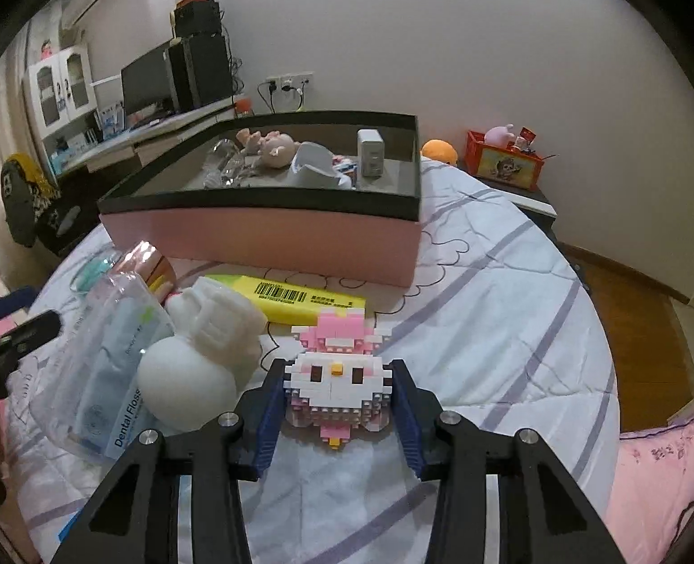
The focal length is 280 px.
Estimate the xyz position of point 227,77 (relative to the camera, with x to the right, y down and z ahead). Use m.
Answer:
(-0.563, -1.008, 0.983)

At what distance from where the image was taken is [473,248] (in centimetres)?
18.8

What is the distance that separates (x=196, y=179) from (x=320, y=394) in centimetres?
32.2

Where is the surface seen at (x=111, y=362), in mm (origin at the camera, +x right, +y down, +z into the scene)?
(-101, 33, 82)

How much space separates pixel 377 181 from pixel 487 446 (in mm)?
246

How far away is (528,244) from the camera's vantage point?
0.631 ft

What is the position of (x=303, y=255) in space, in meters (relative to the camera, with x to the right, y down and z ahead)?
(-0.026, -0.016, 0.164)

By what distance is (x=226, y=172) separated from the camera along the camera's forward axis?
0.26 m

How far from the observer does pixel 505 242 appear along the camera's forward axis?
0.633 feet

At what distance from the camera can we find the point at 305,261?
0.17 m

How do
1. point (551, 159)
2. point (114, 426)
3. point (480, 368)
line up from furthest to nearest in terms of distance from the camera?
point (551, 159) → point (480, 368) → point (114, 426)

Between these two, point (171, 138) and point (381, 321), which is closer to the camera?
point (381, 321)

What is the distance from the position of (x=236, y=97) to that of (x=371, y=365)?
146.0 cm

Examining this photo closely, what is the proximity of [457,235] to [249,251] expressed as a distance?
0.15 metres

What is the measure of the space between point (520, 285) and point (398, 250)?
9.2cm

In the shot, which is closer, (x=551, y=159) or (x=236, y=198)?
(x=236, y=198)

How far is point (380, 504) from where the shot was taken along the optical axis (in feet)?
0.27

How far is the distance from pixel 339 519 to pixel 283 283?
12.2cm

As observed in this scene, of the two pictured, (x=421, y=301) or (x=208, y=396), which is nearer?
(x=208, y=396)

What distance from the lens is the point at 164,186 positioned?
0.26m

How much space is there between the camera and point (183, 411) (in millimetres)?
85

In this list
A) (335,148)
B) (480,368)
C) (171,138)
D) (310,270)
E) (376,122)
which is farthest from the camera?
(171,138)

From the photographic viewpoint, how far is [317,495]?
84 millimetres
